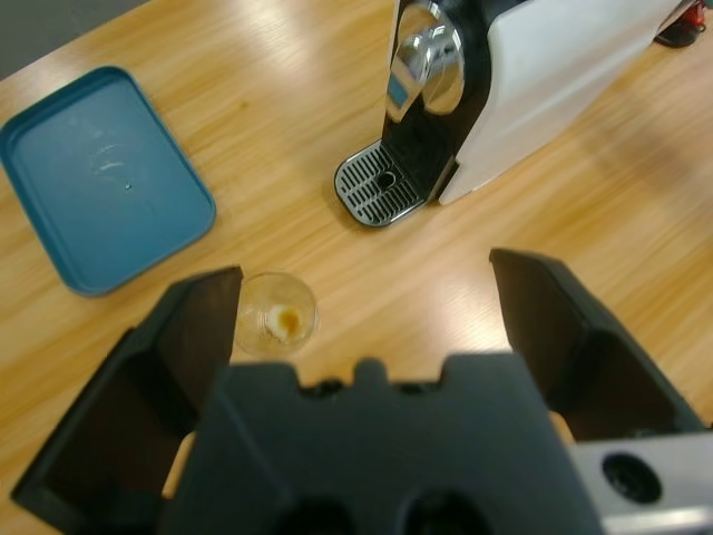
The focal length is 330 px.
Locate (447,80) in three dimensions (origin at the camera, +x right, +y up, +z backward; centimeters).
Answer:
(5.1, 12.7, -20.1)

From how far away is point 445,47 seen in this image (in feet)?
0.614

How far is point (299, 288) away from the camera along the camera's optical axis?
0.349m

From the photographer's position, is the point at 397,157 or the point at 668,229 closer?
the point at 397,157

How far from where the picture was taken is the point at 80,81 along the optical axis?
0.361 metres

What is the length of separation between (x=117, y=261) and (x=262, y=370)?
37.4 cm

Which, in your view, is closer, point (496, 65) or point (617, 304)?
point (496, 65)

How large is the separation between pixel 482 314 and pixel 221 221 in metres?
0.299

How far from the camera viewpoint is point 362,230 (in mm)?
363

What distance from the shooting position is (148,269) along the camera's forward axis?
0.341 m

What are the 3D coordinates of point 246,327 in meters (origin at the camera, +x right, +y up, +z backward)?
(-0.121, -0.039, -0.340)

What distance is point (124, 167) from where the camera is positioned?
1.171 feet

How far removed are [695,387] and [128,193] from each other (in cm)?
65.2

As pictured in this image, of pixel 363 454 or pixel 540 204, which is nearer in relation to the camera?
pixel 363 454

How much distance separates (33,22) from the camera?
47.03 inches

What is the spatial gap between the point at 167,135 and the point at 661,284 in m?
0.576

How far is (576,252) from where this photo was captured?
1.220ft

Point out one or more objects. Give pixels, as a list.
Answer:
- glass tumbler (277, 313)
